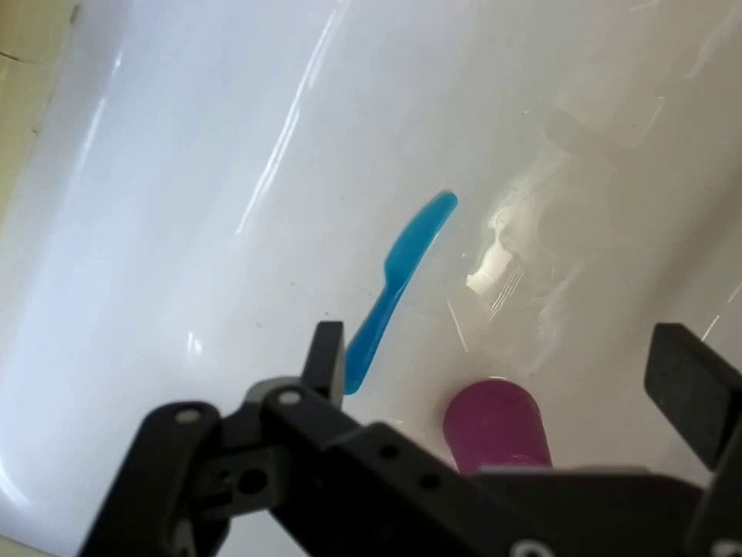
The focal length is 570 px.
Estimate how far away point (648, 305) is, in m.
0.42
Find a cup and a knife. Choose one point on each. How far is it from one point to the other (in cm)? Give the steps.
Cup: pixel (494, 426), depth ≈ 38.3 cm
Knife: pixel (398, 279), depth ≈ 40.8 cm
Gap across the image ≈ 11.8 cm
Depth gap = 40.8 - 38.3 = 2.5 cm
Straight-line distance = sqrt(gap across the image^2 + depth gap^2) = sqrt(11.8^2 + 2.5^2) = 12.1 cm
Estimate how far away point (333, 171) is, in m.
0.38
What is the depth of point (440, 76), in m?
0.37
